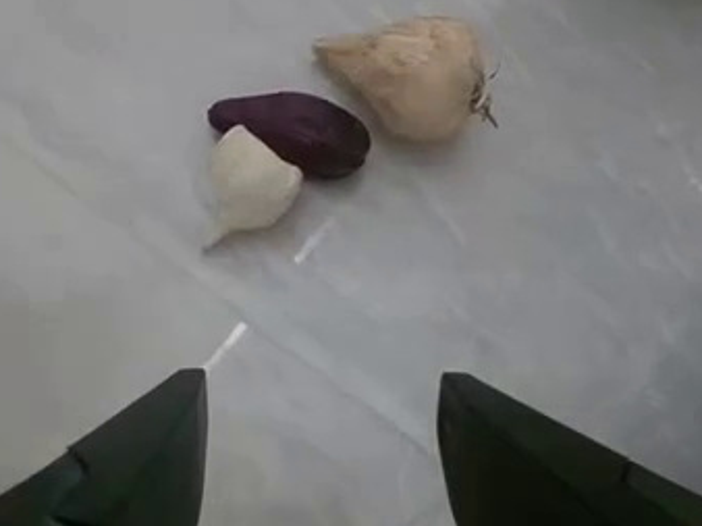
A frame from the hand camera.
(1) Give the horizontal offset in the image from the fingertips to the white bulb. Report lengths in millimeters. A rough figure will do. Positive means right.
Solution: -17
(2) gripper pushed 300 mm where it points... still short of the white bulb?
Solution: No.
